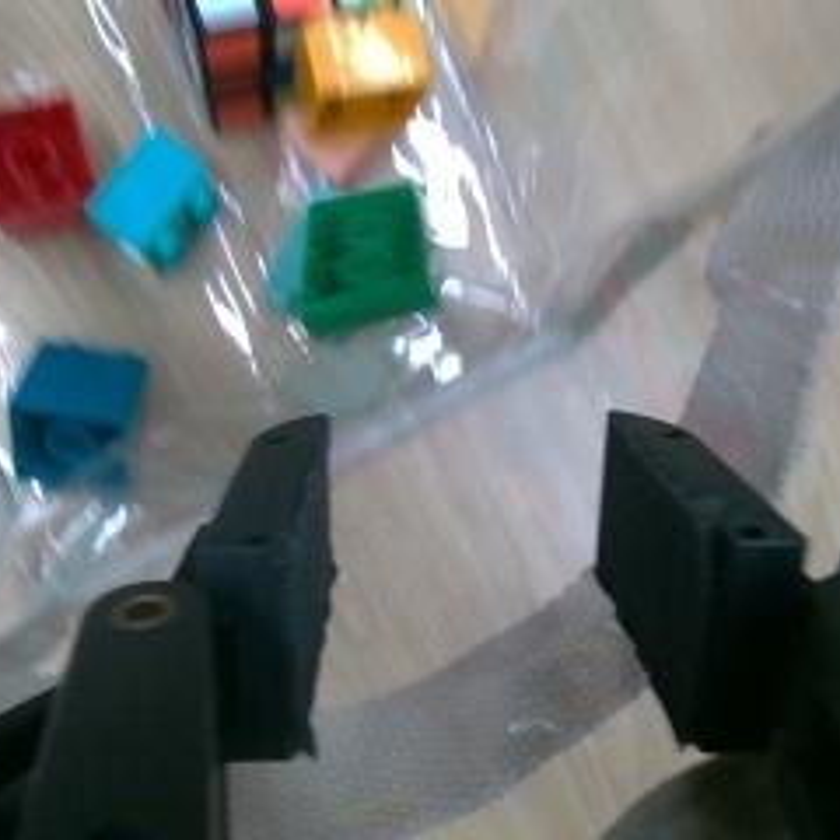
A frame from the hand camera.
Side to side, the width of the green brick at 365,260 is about 3.8 centimetres.
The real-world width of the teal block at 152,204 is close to 2.7 centimetres.
